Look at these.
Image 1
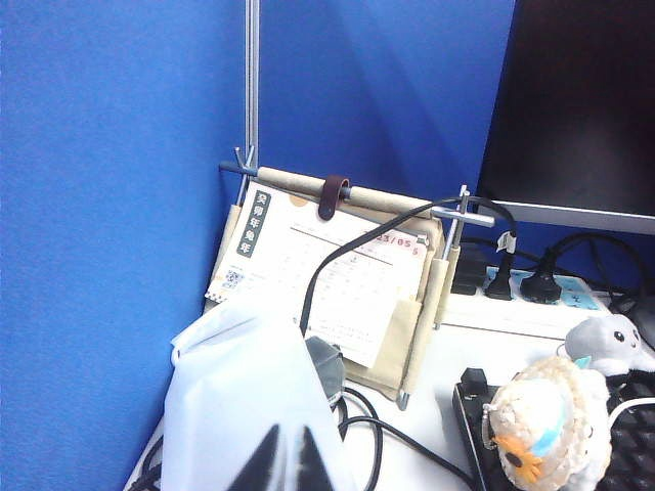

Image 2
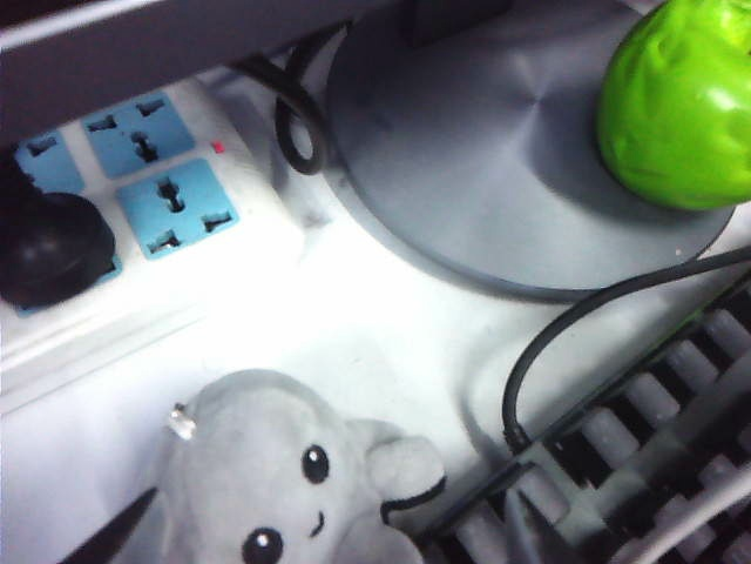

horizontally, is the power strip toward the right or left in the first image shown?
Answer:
right
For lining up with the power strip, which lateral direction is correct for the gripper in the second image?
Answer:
left
